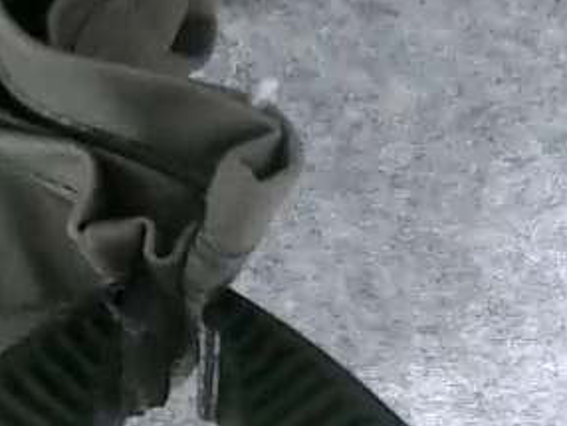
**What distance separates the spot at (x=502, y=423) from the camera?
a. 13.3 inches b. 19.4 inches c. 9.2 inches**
c

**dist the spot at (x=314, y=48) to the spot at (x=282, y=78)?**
0.3 inches

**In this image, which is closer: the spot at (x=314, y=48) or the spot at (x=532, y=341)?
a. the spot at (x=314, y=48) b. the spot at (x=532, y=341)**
a

